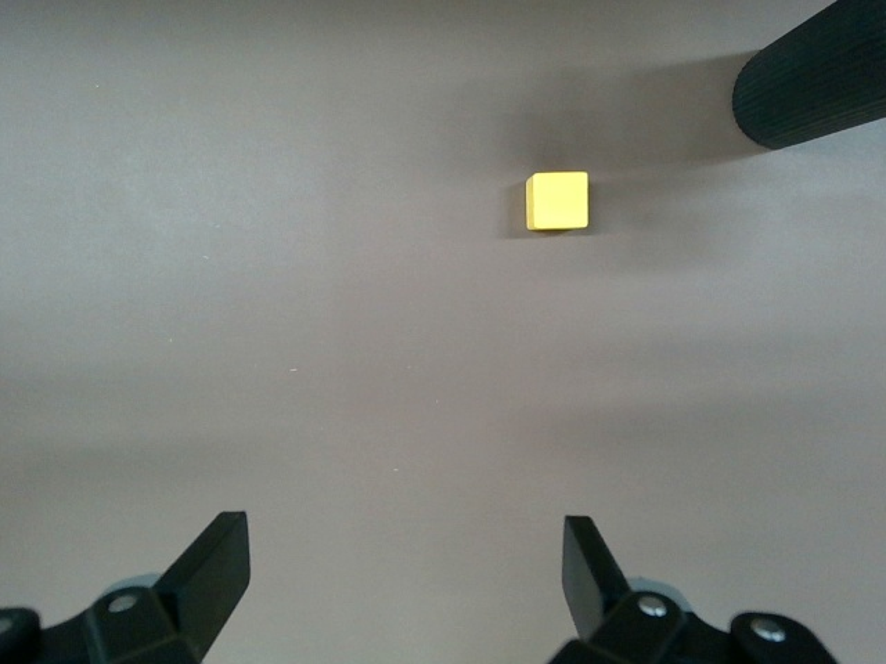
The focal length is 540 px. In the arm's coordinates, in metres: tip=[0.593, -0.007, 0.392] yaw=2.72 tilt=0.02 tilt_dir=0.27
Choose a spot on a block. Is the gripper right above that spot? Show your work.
Block: pixel (555, 202)
Going straight down, the gripper lands at: (437, 343)
Error right in the picture ≈ 0.109 m
Error up in the picture ≈ 0.136 m
Picture right, in the arm's axes = (cos(yaw), sin(yaw)) = (cos(2.72), sin(2.72)) = (-0.912, 0.409)
Picture up, in the arm's axes = (-sin(yaw), cos(yaw)) = (-0.409, -0.912)
Move = error right × picture right + error up × picture up = 0.109 × (-0.912, 0.409) + 0.136 × (-0.409, -0.912) = (-0.155, -0.079) m
New position = tip + move = (0.593, -0.007) + (-0.155, -0.079) = (0.438, -0.086) m
Distance to move = √((-0.155)² + (-0.079)²) = 0.174 m
Lined up (within 0.02 m)? 0.174 ≥ 0.02, so no
